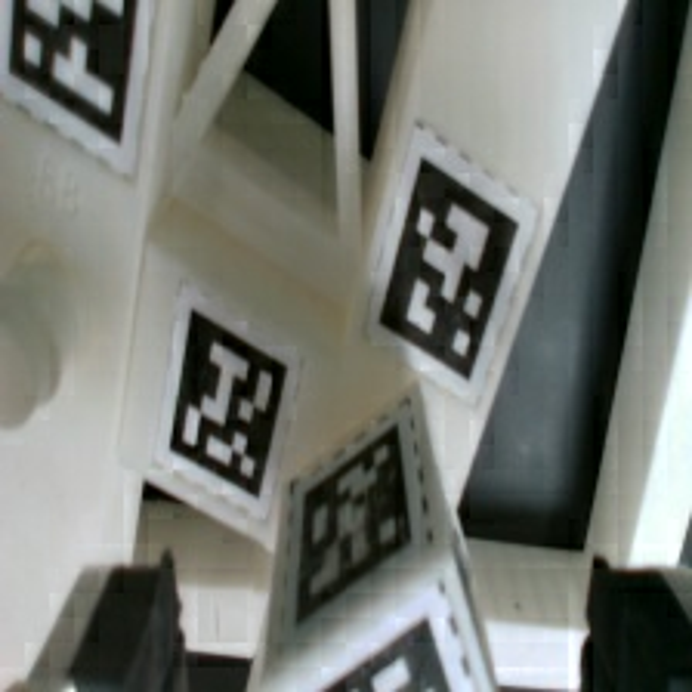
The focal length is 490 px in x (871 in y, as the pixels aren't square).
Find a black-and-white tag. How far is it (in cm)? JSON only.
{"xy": [449, 245], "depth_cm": 9.6}
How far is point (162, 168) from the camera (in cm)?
9.6
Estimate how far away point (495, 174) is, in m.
0.092
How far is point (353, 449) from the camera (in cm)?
9.8
